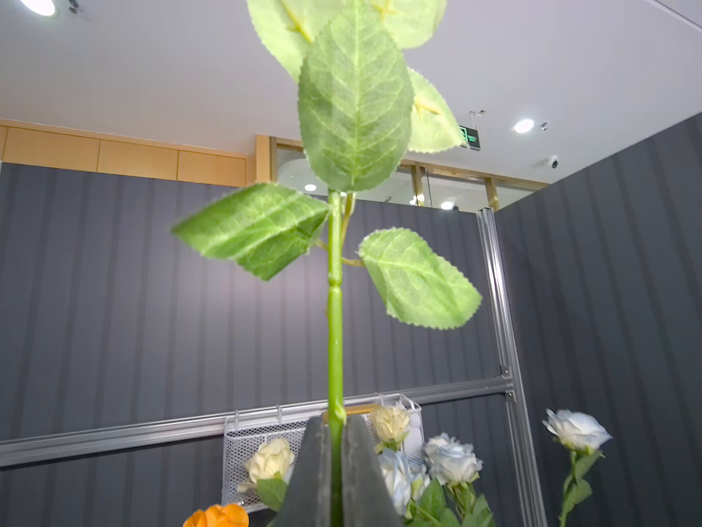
1. Camera-to-spot at pixel (598, 41) range?
[a] 734.5 cm
[b] 157.5 cm
[c] 340.1 cm
[d] 72.9 cm
b
2. Work out how far the spot at pixel (197, 306) is from the camera's viewpoint.
[a] 165.9 cm
[b] 60.8 cm
[c] 100.4 cm
[d] 274.0 cm
b
3. Verify: the spot at pixel (337, 495) has smaller depth from the camera than the spot at pixel (66, 52).
[a] Yes
[b] No
a
4. Could you estimate how much farther the spot at pixel (556, 322) is from the camera than the spot at pixel (5, 486)?
[a] 29.9 cm
[b] 18.1 cm
a
5. Now find how far the spot at pixel (598, 41) is from the spot at pixel (5, 486).
[a] 254.5 cm
[b] 130.5 cm
[c] 496.4 cm
a
6. How far off is the spot at pixel (370, 263) from whoever took this picture?
[a] 41.5 cm
[b] 9.5 cm
[c] 86.9 cm
[d] 19.8 cm
b
7. Length of the straight line joining the spot at pixel (197, 306) and the spot at pixel (337, 495)?
[a] 93.1 cm
[b] 62.3 cm
b
8. Could you tell me how far apart the spot at pixel (370, 263) and the spot at pixel (556, 322) really are?
[a] 52.6 cm
[b] 81.4 cm
b
